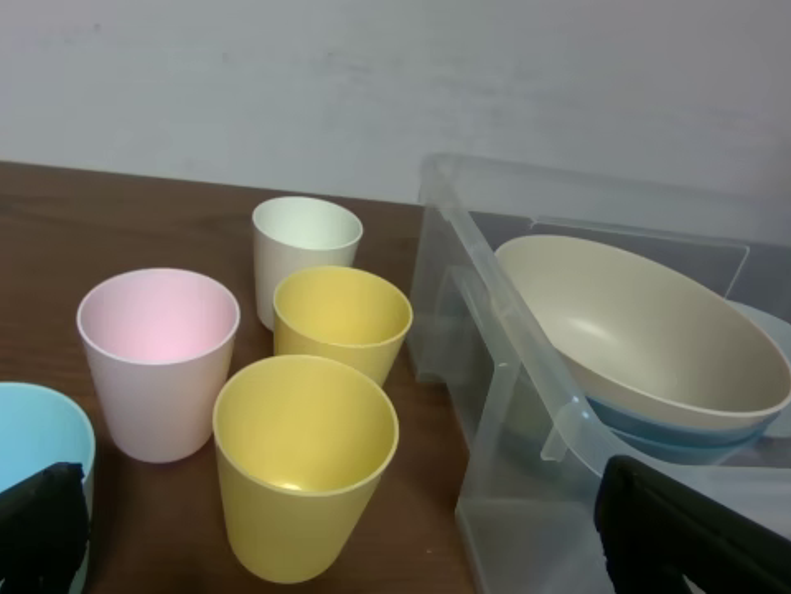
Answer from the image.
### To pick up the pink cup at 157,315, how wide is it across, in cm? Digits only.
6.5

